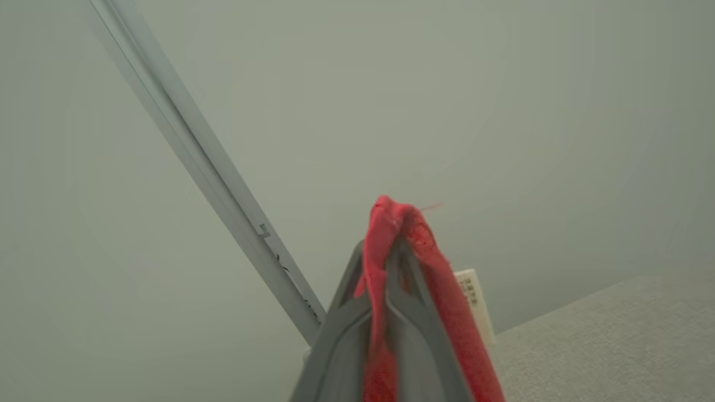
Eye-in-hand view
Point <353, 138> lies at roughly 0.557 m from the camera.
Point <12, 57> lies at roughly 0.542 m from the camera.
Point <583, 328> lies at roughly 0.314 m from the camera.
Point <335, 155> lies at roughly 0.566 m from the camera.
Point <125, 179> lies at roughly 0.597 m from the camera.
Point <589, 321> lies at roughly 0.320 m from the camera.
